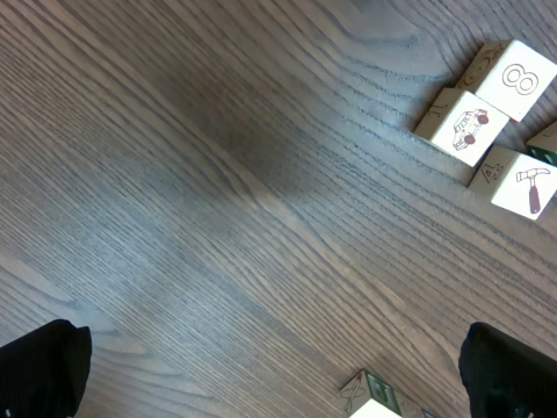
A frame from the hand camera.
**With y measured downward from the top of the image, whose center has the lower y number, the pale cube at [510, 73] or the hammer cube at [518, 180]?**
The pale cube

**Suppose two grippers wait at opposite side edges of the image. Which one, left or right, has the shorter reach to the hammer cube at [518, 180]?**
Right

